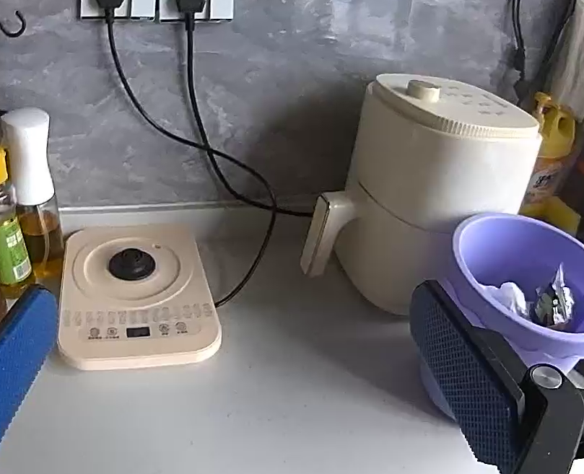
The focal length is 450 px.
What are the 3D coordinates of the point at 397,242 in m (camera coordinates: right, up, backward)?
(0.118, -0.008, -0.489)

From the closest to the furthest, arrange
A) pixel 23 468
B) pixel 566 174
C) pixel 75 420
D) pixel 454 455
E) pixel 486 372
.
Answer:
pixel 486 372 < pixel 23 468 < pixel 75 420 < pixel 454 455 < pixel 566 174

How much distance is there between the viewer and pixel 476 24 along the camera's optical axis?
59.2 cm

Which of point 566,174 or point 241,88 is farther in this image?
point 566,174

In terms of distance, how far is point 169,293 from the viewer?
0.481 meters

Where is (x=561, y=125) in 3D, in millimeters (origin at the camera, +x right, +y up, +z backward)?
(524, 187, -721)

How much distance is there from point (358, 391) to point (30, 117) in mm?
449

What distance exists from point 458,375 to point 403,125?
0.387 meters

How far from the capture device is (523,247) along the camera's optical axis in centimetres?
45.8

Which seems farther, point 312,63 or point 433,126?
point 312,63

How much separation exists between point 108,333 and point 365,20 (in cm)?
49.1

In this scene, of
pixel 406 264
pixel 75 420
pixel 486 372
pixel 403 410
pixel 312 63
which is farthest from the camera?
pixel 312 63

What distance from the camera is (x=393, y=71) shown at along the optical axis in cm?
59.0

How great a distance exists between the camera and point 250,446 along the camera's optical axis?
0.373 metres

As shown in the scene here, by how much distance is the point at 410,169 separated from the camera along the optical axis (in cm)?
44.9

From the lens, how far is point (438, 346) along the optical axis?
105 millimetres

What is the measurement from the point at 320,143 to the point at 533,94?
1.392 feet

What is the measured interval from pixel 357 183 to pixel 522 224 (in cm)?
20.6

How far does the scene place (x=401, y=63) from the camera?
58.7 cm

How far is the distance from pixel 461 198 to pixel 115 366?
1.263ft

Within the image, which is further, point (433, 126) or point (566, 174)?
point (566, 174)

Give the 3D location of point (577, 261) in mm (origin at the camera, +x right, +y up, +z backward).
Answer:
(317, -40, -419)

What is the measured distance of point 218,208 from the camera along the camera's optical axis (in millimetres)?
608
